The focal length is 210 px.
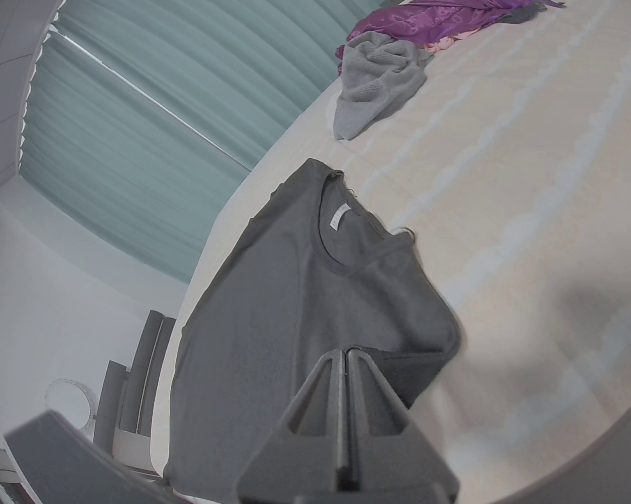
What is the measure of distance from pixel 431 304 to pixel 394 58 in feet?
1.136

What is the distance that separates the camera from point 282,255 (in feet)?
0.963

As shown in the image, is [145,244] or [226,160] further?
[145,244]

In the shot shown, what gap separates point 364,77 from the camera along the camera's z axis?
26.4cm

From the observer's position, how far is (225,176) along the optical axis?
157.7 centimetres

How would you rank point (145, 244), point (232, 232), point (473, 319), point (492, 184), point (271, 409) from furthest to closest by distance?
point (145, 244) → point (232, 232) → point (271, 409) → point (492, 184) → point (473, 319)

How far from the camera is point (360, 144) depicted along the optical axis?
0.945 ft

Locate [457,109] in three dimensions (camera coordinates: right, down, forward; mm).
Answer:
(147, -151, 166)

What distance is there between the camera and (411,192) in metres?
0.169

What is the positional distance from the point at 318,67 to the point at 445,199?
4.998 ft

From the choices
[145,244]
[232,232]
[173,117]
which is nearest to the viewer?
[232,232]

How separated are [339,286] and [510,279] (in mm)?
129

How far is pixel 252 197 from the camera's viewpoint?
2.303 ft

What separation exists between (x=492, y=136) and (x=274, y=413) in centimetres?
30.6

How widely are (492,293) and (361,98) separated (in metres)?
0.319

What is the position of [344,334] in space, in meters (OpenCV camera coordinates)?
(0.021, 0.062, 0.153)

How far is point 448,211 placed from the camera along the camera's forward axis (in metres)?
0.133

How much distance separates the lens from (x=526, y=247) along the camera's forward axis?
0.082 m

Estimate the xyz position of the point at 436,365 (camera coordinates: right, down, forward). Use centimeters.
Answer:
(5.9, 5.8, 8.9)

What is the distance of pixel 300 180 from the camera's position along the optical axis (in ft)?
1.170

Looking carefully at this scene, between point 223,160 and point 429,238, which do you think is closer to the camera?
point 429,238

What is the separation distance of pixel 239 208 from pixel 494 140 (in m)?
0.815

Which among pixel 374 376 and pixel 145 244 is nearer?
pixel 374 376
